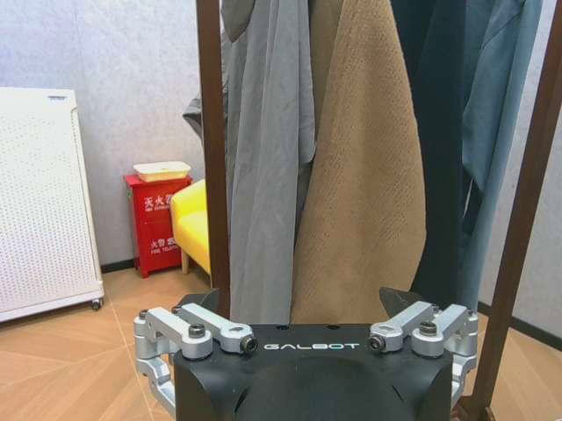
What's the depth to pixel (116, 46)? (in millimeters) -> Depth: 1592 millimeters.
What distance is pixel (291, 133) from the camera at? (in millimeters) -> About 363 millimeters from the camera.
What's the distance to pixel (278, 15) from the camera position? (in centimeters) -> Approximately 34.6 centimeters.
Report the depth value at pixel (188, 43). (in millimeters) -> Somewhere near 1765 millimeters.
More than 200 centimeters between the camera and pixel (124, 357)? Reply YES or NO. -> NO
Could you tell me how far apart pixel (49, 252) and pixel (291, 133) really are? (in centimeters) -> About 143.5 centimeters.
